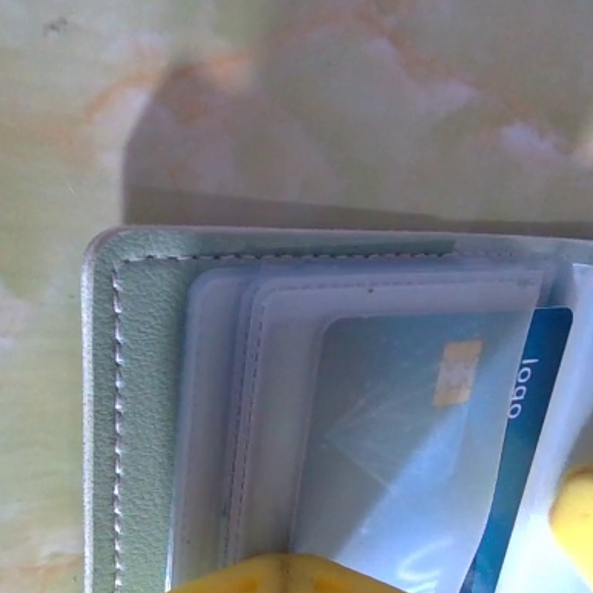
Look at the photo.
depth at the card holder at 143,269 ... 7 centimetres
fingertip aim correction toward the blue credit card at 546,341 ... Right 5 centimetres, up 2 centimetres
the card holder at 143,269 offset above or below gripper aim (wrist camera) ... Up 5 centimetres
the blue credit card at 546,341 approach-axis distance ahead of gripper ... 3 centimetres
